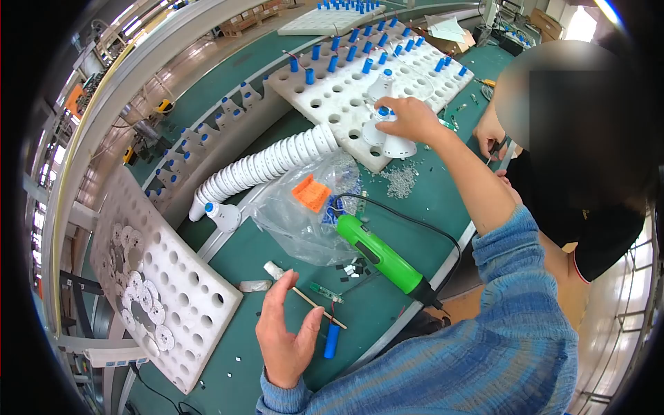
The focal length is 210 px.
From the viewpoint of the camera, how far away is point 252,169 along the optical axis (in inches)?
15.58

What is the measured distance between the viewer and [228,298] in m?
0.33

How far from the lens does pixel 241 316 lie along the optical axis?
35.8cm

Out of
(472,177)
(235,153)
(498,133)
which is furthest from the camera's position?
(235,153)

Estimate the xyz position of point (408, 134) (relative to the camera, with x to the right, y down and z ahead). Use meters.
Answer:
(0.092, -0.123, 0.307)

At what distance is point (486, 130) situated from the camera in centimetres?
38.4

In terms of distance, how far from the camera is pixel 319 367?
1.029 ft

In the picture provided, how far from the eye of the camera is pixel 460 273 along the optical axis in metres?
0.54

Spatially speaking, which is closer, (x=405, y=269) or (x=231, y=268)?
(x=405, y=269)

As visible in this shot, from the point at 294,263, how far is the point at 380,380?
0.27 m

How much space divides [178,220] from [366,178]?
47.1 centimetres

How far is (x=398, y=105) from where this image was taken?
1.018 ft

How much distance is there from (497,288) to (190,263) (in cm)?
52.3

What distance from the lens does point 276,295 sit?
0.21 meters

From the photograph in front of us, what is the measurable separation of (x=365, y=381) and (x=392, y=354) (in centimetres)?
5.8

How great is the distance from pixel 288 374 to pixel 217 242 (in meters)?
0.34

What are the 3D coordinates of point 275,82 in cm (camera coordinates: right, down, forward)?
(-18.3, -32.0, 42.8)

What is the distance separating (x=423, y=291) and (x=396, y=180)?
229 millimetres

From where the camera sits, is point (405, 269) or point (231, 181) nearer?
point (405, 269)

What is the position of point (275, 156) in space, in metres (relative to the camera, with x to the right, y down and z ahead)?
(-0.144, -0.109, 0.387)

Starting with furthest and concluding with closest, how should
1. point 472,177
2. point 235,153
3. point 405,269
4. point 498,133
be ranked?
point 235,153, point 498,133, point 405,269, point 472,177

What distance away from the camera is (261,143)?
1.678 feet
